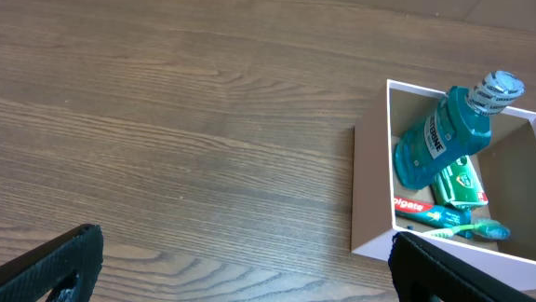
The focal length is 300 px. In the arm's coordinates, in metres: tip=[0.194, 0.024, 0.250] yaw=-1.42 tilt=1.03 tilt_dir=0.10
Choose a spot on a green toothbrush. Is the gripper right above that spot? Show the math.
Green toothbrush: at (489, 228)
Going straight down, the gripper lands at: (217, 301)
Gap right in the image ≈ 0.316 m
Gap up in the image ≈ 0.078 m
Image right, in the arm's axes = (cos(yaw), sin(yaw)) = (cos(-1.42), sin(-1.42)) = (0.150, -0.989)
Image up, in the arm's axes = (-sin(yaw), cos(yaw)) = (0.989, 0.150)
Move = gap right × image right + gap up × image up = 0.316 × (0.150, -0.989) + 0.078 × (0.989, 0.150) = (0.125, -0.301) m
New position = tip + move = (0.194, 0.024) + (0.125, -0.301) = (0.319, -0.277) m
Length of the move = √(0.125² + (-0.301)²) = 0.326 m
Lined up (within 0.02 m)? 0.326 ≥ 0.02, so no
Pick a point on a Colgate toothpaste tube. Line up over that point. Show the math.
Colgate toothpaste tube: at (436, 216)
Going straight down, the gripper lands at: (217, 301)
Gap right in the image ≈ 0.261 m
Gap up in the image ≈ 0.094 m
Image right, in the arm's axes = (cos(yaw), sin(yaw)) = (cos(-1.42), sin(-1.42)) = (0.150, -0.989)
Image up, in the arm's axes = (-sin(yaw), cos(yaw)) = (0.989, 0.150)
Move = gap right × image right + gap up × image up = 0.261 × (0.150, -0.989) + 0.094 × (0.989, 0.150) = (0.132, -0.244) m
New position = tip + move = (0.194, 0.024) + (0.132, -0.244) = (0.326, -0.220) m
Length of the move = √(0.132² + (-0.244)²) = 0.277 m
Lined up before the move (within 0.02 m)? 0.277 ≥ 0.02, so no
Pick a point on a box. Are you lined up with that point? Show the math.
Box: at (507, 163)
Going straight down, the gripper lands at: (217, 301)
Gap right in the image ≈ 0.358 m
Gap up in the image ≈ 0.156 m
Image right, in the arm's axes = (cos(yaw), sin(yaw)) = (cos(-1.42), sin(-1.42)) = (0.150, -0.989)
Image up, in the arm's axes = (-sin(yaw), cos(yaw)) = (0.989, 0.150)
Move = gap right × image right + gap up × image up = 0.358 × (0.150, -0.989) + 0.156 × (0.989, 0.150) = (0.208, -0.331) m
New position = tip + move = (0.194, 0.024) + (0.208, -0.331) = (0.402, -0.307) m
Length of the move = √(0.208² + (-0.331)²) = 0.391 m
Lined up (within 0.02 m)? 0.391 ≥ 0.02, so no
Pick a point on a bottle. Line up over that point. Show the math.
Bottle: at (451, 135)
Going straight down, the gripper lands at: (217, 301)
Gap right in the image ≈ 0.231 m
Gap up in the image ≈ 0.147 m
Image right, in the arm's axes = (cos(yaw), sin(yaw)) = (cos(-1.42), sin(-1.42)) = (0.150, -0.989)
Image up, in the arm's axes = (-sin(yaw), cos(yaw)) = (0.989, 0.150)
Move = gap right × image right + gap up × image up = 0.231 × (0.150, -0.989) + 0.147 × (0.989, 0.150) = (0.180, -0.206) m
New position = tip + move = (0.194, 0.024) + (0.180, -0.206) = (0.374, -0.182) m
Length of the move = √(0.180² + (-0.206)²) = 0.274 m
Lined up before the move (within 0.02 m)? 0.274 ≥ 0.02, so no
